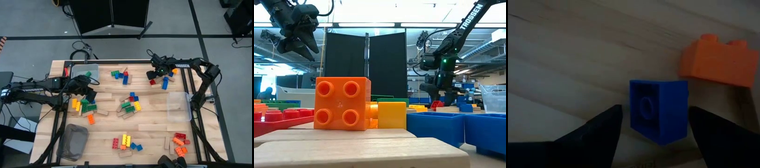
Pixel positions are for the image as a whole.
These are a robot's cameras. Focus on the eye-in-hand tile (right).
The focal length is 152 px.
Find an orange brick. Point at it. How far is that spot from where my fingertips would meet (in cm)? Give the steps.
Where the fingertips would meet: pixel (658, 110), depth ≈ 10.9 cm
Orange brick: pixel (719, 61), depth ≈ 7.6 cm
Ahead = object depth − fingertip depth = 7.6 − 10.9 = -3.3 cm
Right of the fingertips ≈ 2.8 cm
Down from the fingertips ≈ -3.0 cm
Distance = √(ahead² + right² + down²) = √((-3.3)² + 2.8² + (-3.0)²) = 5.3 cm
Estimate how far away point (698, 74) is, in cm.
7.7
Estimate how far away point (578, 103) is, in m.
0.11
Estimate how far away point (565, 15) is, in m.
0.11
